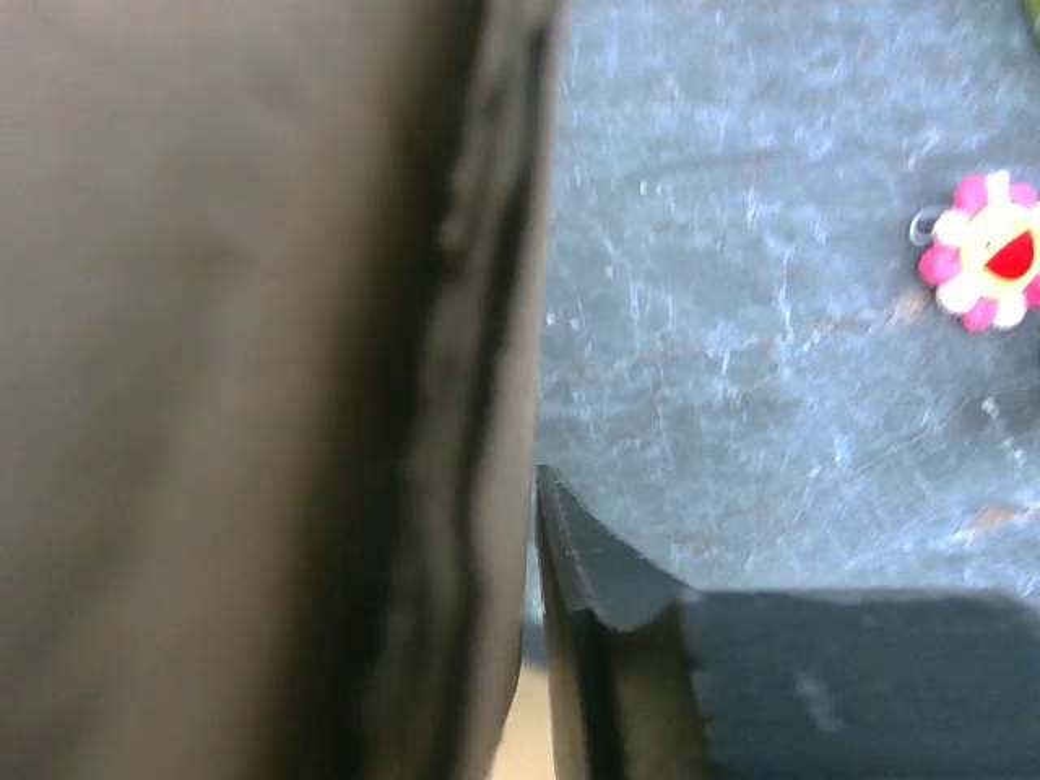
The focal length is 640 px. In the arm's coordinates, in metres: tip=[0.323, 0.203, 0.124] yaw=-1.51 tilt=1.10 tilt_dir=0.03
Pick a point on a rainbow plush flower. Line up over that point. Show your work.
Rainbow plush flower: pixel (980, 267)
Spot straight below the gripper: (493, 506)
Error right in the picture ≈ 0.214 m
Error up in the picture ≈ 0.102 m
Picture right, in the arm's axes = (cos(yaw), sin(yaw)) = (cos(-1.51), sin(-1.51)) = (0.061, -0.998)
Picture up, in the arm's axes = (-sin(yaw), cos(yaw)) = (0.998, 0.061)
Move = error right × picture right + error up × picture up = 0.214 × (0.061, -0.998) + 0.102 × (0.998, 0.061) = (0.115, -0.207) m
Target = tip + move = (0.323, 0.203) + (0.115, -0.207) = (0.438, -0.004) m
Length of the move = √(0.115² + (-0.207)²) = 0.237 m
Lined up before the move (within 0.02 m)? 0.237 ≥ 0.02, so no
